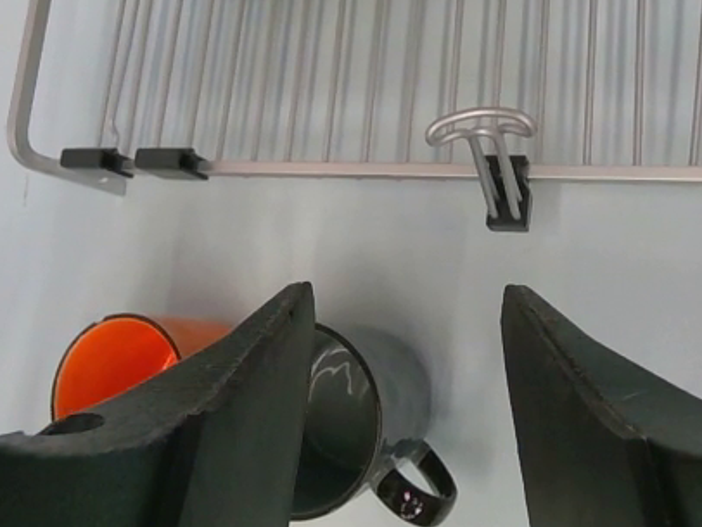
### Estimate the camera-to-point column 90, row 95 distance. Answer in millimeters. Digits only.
513

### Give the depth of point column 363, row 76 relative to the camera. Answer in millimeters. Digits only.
419

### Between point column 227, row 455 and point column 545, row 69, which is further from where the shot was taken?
point column 545, row 69

